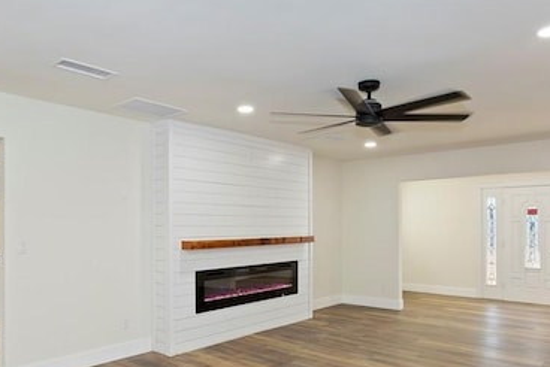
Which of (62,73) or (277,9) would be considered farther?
(62,73)

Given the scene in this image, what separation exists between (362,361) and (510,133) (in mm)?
3447

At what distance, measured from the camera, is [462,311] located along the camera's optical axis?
7.49 meters

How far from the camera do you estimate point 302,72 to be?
3.53 meters

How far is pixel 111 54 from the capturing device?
309cm

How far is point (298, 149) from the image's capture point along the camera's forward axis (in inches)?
269

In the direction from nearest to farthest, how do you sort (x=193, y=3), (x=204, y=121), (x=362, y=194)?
(x=193, y=3) < (x=204, y=121) < (x=362, y=194)

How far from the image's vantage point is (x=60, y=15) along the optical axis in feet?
8.20

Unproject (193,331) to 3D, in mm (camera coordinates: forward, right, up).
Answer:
(5002, -943, -1713)

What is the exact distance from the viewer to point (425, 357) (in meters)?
4.86

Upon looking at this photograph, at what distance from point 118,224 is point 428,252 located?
22.6 feet

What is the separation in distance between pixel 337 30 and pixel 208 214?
309cm

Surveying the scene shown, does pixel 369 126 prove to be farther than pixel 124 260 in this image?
No

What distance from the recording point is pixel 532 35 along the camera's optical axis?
9.58ft

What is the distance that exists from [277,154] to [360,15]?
12.8 ft

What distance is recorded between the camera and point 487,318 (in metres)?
6.92

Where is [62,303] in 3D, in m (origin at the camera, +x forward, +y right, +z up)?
(4.20, -2.09, -1.18)

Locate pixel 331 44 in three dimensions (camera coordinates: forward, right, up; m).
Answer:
(3.00, 0.35, 0.88)

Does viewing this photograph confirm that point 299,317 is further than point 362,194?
No

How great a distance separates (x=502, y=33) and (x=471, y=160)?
4.46 meters

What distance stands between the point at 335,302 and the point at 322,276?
0.62m

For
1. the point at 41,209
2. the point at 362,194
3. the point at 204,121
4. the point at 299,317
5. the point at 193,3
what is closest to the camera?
the point at 193,3

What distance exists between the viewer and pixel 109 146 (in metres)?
4.77
